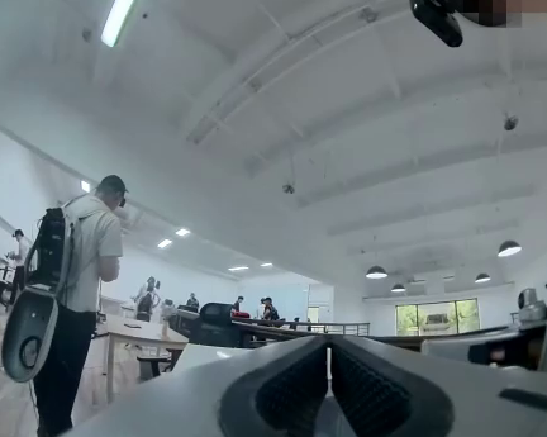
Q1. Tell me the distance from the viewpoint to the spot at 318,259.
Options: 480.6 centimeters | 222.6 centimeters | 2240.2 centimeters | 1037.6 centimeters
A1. 480.6 centimeters

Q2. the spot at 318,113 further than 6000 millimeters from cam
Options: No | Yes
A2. No

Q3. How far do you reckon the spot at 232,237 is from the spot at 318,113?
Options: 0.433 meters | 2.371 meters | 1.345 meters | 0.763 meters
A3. 2.371 meters

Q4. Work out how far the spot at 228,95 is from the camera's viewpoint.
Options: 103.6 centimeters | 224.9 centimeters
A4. 224.9 centimeters

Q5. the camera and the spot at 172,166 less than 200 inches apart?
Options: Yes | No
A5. Yes

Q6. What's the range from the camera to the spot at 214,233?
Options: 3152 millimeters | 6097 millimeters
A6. 3152 millimeters

